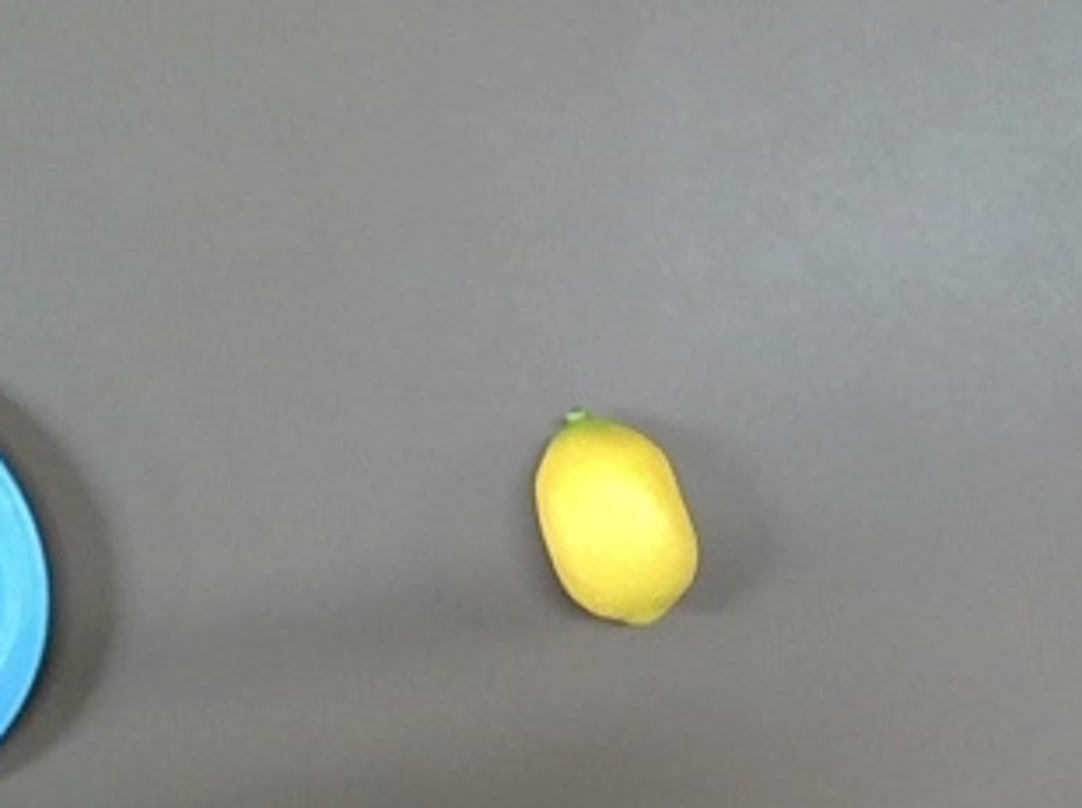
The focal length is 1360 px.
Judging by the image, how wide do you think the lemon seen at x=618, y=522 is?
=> 60 mm
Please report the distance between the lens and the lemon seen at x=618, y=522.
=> 540 mm
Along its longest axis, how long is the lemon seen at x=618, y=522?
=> 93 mm
